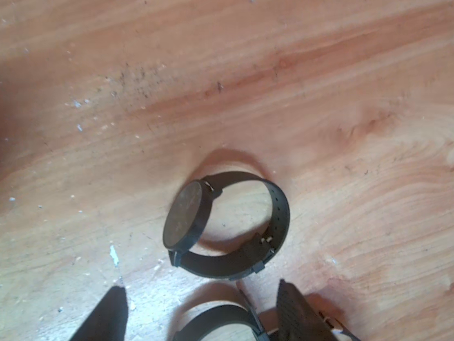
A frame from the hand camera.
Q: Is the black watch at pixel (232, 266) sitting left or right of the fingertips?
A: right
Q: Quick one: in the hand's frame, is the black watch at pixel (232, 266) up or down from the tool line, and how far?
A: 5 cm down
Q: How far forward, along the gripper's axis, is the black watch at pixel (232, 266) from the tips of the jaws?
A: 6 cm
